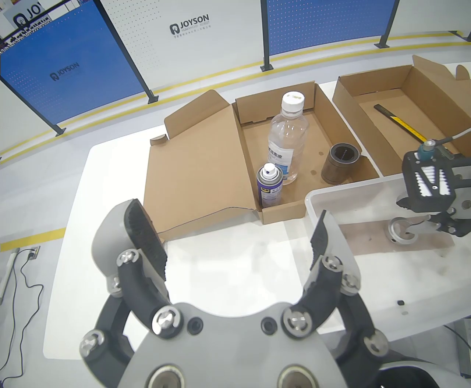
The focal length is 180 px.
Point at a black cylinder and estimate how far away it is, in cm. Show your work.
Location: (339, 163)
Opposite edges: (326, 157), (351, 169)
Apparent span = sqrt((351 - 326)^2 + (169 - 157)^2) = 28 px
Actual span: about 4.9 cm
Depth = focal length * actual span / apparent span = 180 * 4.9 / 28 = 31.5 cm
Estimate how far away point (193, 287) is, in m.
0.326
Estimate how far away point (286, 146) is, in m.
0.284
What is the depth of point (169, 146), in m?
0.493
